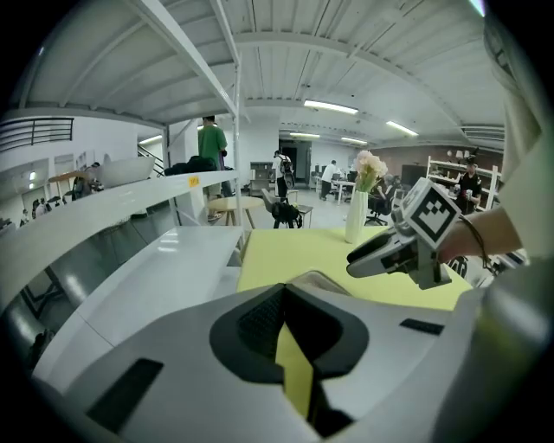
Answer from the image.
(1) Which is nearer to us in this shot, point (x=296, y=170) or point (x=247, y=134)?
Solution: point (x=247, y=134)
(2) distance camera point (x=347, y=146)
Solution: 15.8 ft
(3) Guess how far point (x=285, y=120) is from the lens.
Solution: 12.8 ft
